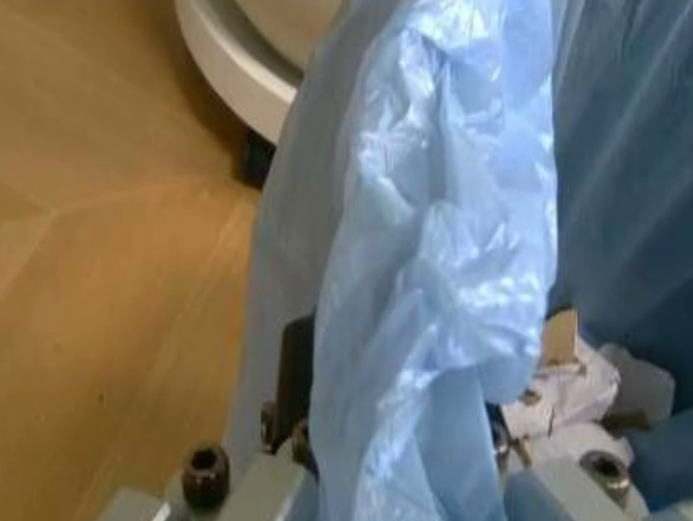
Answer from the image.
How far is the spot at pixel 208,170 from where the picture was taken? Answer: Roughly 565mm.
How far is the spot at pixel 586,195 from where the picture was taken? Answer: Roughly 225mm.
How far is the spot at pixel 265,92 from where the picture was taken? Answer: Roughly 496mm.
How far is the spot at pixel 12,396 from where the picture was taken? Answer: Roughly 430mm.
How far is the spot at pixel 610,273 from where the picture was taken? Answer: Roughly 236mm.
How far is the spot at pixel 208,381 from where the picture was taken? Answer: Roughly 471mm.
